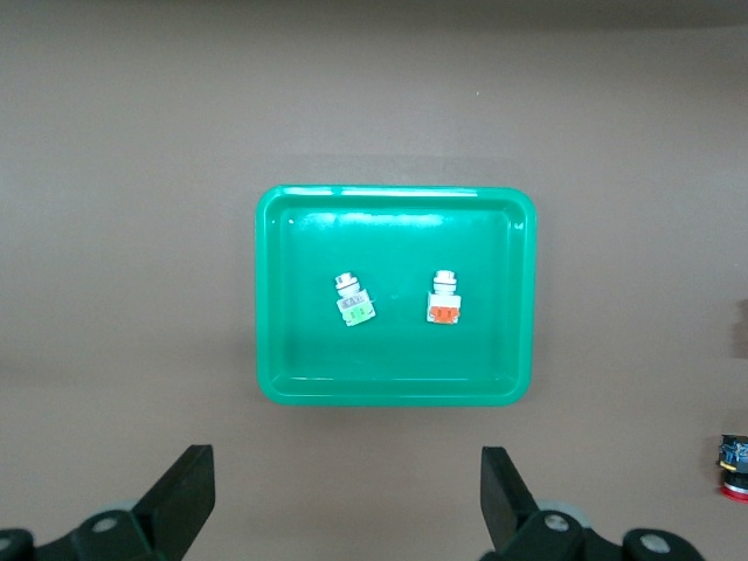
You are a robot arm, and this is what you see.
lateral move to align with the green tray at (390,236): 26 mm to the right
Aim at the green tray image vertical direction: up
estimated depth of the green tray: 559 mm
